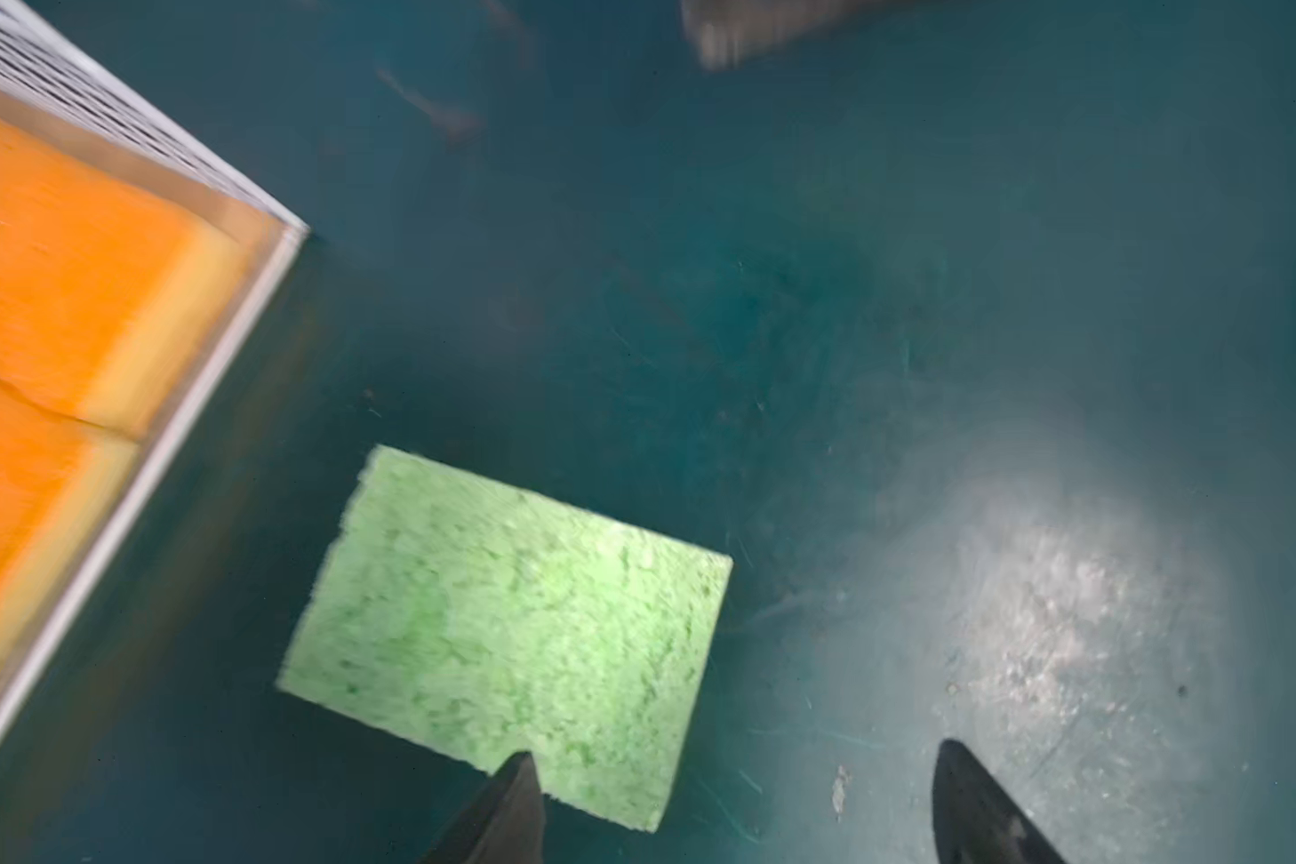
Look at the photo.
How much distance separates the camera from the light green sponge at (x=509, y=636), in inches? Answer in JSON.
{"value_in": 6.7}
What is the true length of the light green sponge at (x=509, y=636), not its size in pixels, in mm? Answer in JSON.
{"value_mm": 117}
